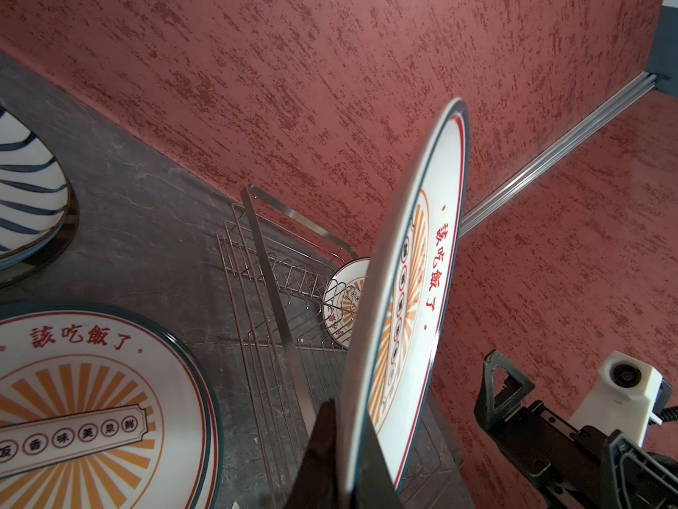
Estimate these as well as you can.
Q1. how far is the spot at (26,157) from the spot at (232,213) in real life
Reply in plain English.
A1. ~30.1 centimeters

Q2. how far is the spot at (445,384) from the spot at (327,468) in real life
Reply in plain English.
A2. ~85.8 centimeters

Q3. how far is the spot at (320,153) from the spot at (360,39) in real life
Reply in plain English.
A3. ~20.2 centimeters

